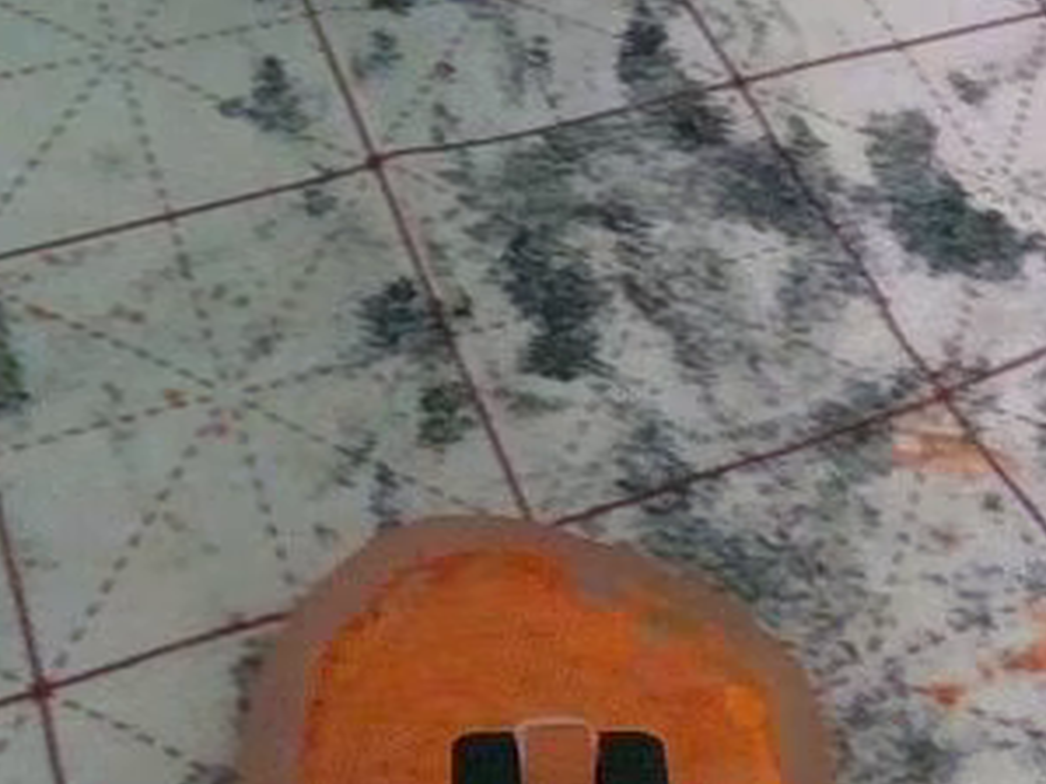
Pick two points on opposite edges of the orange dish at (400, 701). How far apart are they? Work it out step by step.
Real span ≈ 10.3 cm
Edges: (239, 744), (814, 692)
Span in pixels = √((814 − 239)² + (744 − 692)²) = 577 px
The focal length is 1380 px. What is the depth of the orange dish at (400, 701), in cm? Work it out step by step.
Distance = focal length × real span ÷ span in pixels = 1380 × 10.3 ÷ 577 = 24.6 cm
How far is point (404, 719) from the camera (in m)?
0.232
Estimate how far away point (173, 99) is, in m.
0.331
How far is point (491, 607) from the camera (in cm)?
24.5
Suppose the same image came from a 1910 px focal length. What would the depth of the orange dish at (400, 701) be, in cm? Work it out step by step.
Distance = focal length × real span ÷ span in pixels = 1910 × 10.3 ÷ 577 = 34.1 cm
